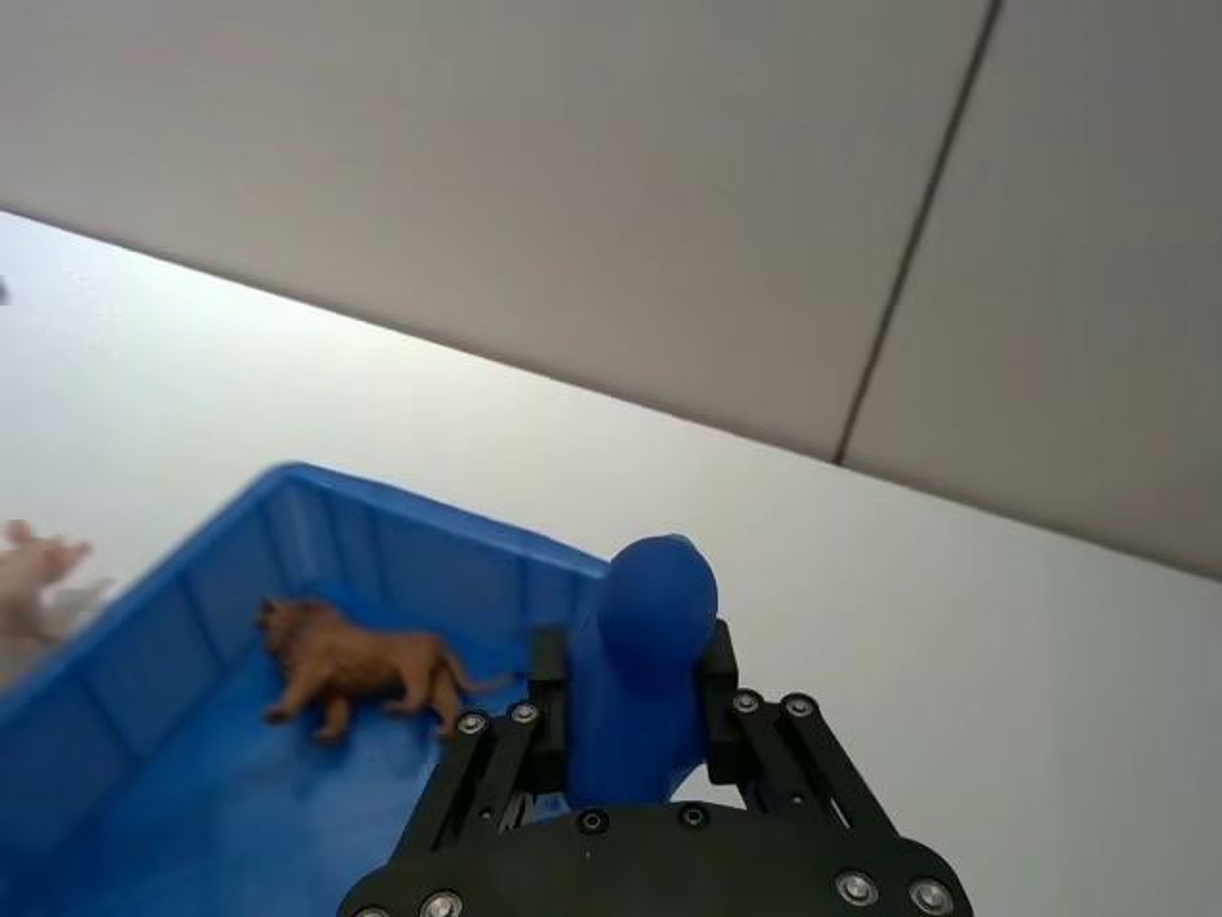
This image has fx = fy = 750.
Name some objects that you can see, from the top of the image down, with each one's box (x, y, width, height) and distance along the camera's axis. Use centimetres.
blue plastic bin: [0, 466, 605, 451]; 29.7 cm
brown lion figurine: [256, 598, 256, 145]; 31.3 cm

